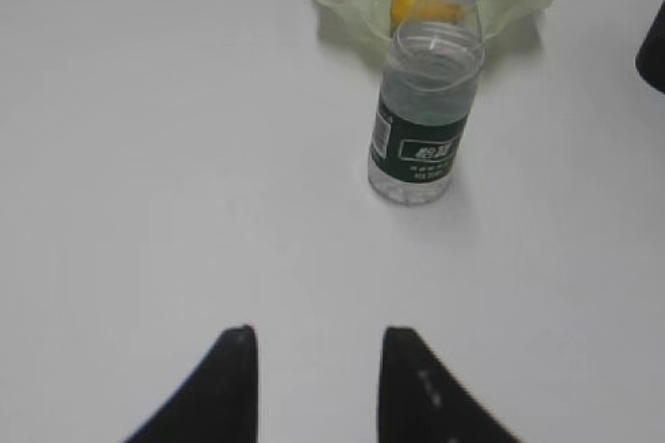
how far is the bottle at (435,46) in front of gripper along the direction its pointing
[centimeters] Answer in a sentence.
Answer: Projected onto the approach axis, the distance from the fingertips to the bottle at (435,46) comes to 27.5 centimeters.
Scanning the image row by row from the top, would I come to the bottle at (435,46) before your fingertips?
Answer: Yes.
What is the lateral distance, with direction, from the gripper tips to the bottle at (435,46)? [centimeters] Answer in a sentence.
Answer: The left-right offset of the bottle at (435,46) with respect to the end effector is 6.9 centimeters right.
